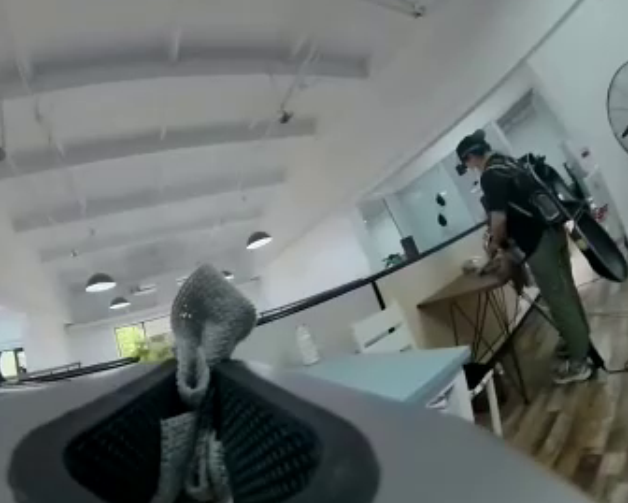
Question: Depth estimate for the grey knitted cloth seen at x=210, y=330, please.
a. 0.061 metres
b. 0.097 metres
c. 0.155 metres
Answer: b

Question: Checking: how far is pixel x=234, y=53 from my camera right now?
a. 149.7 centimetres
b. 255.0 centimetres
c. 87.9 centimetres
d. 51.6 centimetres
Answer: b

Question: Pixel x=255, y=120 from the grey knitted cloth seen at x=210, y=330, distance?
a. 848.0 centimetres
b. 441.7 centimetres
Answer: b

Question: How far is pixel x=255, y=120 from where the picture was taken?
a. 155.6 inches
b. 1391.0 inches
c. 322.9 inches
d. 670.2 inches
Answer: a

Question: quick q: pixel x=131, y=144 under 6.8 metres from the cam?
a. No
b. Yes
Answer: b

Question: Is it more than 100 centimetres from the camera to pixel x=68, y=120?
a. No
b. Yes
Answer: b

